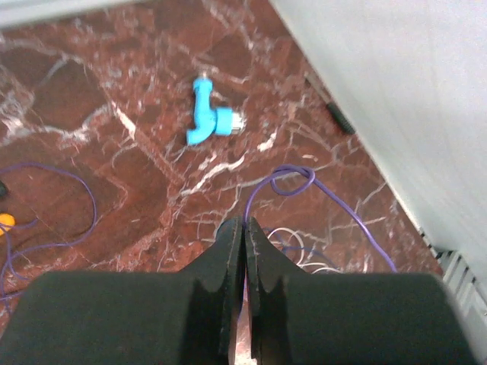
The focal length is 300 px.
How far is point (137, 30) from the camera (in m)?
0.42
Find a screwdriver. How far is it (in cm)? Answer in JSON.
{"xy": [337, 115], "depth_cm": 54.9}
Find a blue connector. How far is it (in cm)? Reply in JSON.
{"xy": [221, 121], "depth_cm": 40.6}
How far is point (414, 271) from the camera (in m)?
0.56
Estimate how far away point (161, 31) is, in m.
0.43
